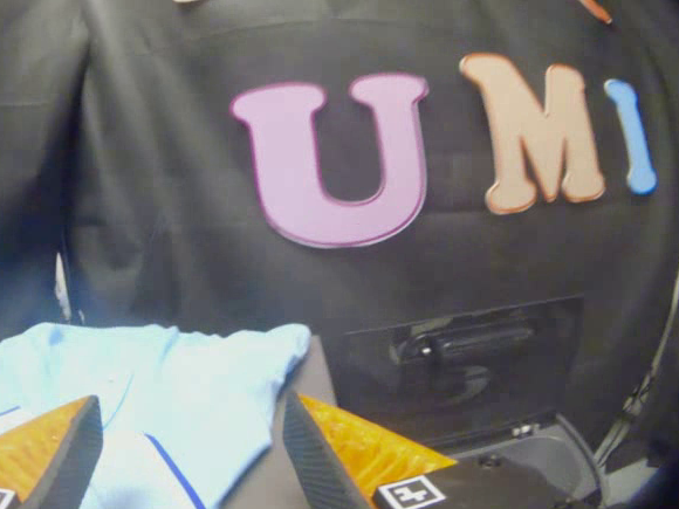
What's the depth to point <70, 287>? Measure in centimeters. Maybe 50.2 centimetres.
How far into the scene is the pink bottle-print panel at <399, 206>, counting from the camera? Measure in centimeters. I don't see any pink bottle-print panel in this image.
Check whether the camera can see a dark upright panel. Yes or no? Yes
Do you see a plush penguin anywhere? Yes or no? No
